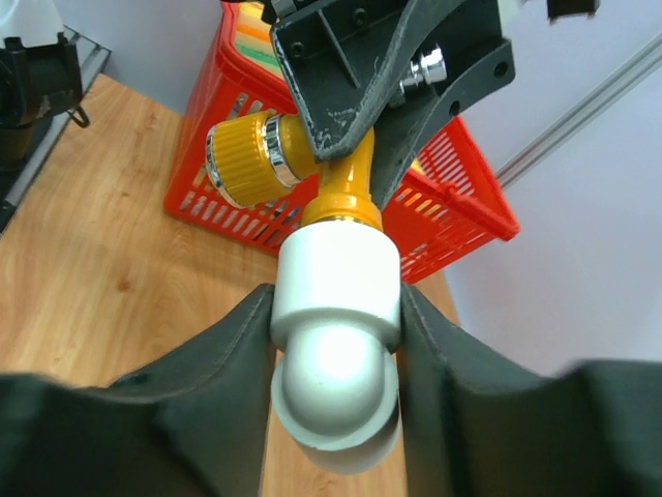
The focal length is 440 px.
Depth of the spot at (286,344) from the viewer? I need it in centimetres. I'd estimate 12.0 centimetres.
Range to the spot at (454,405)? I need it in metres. It's about 0.070 metres away.
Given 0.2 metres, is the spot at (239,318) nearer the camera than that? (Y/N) Y
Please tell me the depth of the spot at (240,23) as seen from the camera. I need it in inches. About 19.7 inches.
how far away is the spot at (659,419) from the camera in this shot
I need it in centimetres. About 3.2 centimetres from the camera.
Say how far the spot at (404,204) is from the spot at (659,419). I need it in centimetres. Straight line: 52.1 centimetres.
